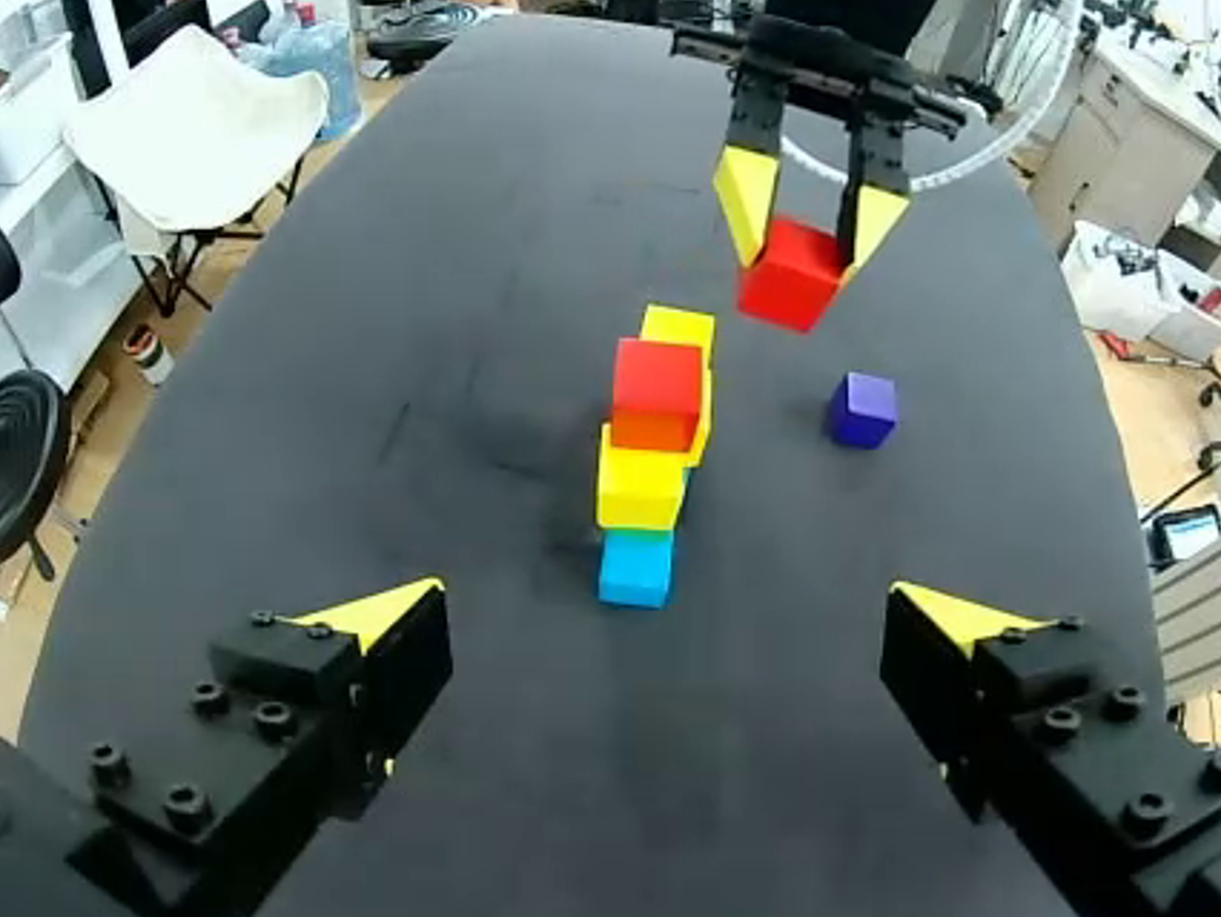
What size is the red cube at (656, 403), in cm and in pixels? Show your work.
True span ≈ 3.8 cm
Opposite edges: (654, 447), (660, 342)
Span in pixels = √((660 − 654)² + (447 − 342)²) = 105 px
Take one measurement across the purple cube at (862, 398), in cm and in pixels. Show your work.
True span ≈ 4.2 cm
Opposite edges: (862, 373), (862, 445)
Span in pixels = 445 − 373 = 72 px
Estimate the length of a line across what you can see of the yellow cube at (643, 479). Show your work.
True span ≈ 3.0 cm
Opposite edges: (601, 476), (683, 483)
Span in pixels = √((683 − 601)² + (483 − 476)²) = 82 px
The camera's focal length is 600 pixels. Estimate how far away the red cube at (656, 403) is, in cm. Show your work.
Depth = focal length × true span ÷ span in pixels = 600 × 3.8 ÷ 105 = 21.7 cm
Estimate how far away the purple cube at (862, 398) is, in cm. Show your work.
Depth = focal length × true span ÷ span in pixels = 600 × 4.2 ÷ 72 = 35.0 cm
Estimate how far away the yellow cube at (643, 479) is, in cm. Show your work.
Depth = focal length × true span ÷ span in pixels = 600 × 3.0 ÷ 82 = 22.0 cm
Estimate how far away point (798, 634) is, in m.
0.273
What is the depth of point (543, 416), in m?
0.333
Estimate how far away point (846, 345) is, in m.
0.393
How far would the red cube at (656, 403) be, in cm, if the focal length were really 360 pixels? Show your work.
Depth = focal length × true span ÷ span in pixels = 360 × 3.8 ÷ 105 = 13.0 cm
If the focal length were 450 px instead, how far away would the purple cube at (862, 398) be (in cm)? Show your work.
Depth = focal length × true span ÷ span in pixels = 450 × 4.2 ÷ 72 = 26.2 cm
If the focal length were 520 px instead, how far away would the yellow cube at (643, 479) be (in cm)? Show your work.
Depth = focal length × true span ÷ span in pixels = 520 × 3.0 ÷ 82 = 19.0 cm
